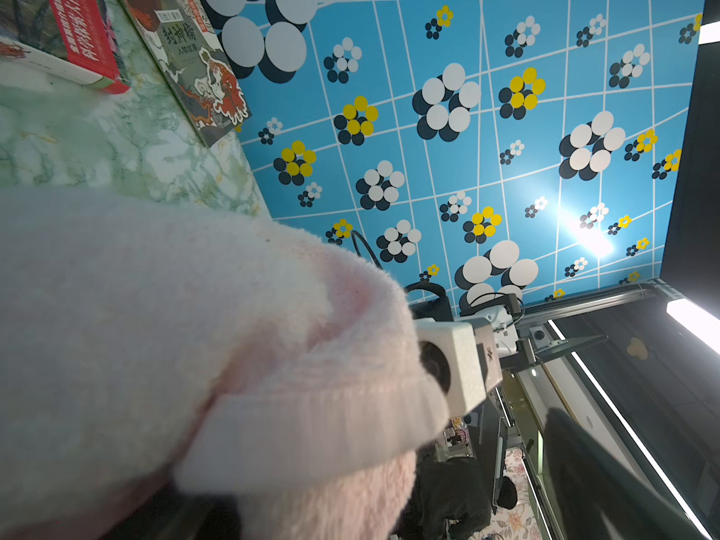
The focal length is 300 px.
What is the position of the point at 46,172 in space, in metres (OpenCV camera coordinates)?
(-0.267, -0.079, 0.292)

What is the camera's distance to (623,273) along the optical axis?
0.755 meters

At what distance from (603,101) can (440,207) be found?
0.404m

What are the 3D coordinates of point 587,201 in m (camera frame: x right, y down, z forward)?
(0.562, -0.157, 0.678)

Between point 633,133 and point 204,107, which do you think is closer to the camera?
point 204,107

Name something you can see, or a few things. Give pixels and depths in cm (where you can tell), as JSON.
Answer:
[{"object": "grey-and-red book", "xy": [197, 70], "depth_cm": 49.9}, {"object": "green book", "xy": [68, 41], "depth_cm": 29.8}, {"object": "cloth", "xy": [137, 327]}]

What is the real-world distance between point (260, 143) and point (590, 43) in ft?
2.336

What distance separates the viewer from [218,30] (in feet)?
1.956

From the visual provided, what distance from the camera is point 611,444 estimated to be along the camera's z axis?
2.732m

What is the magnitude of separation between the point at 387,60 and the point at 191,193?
1.426 ft

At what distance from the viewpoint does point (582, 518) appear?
0.075m

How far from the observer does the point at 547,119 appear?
1.986 ft

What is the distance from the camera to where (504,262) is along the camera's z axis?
76.9 cm

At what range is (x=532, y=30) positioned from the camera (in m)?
0.536

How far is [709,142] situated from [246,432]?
242.8 cm

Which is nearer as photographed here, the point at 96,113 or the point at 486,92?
the point at 96,113

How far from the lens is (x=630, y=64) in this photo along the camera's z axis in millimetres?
541

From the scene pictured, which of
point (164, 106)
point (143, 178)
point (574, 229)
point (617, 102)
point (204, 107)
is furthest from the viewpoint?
point (574, 229)
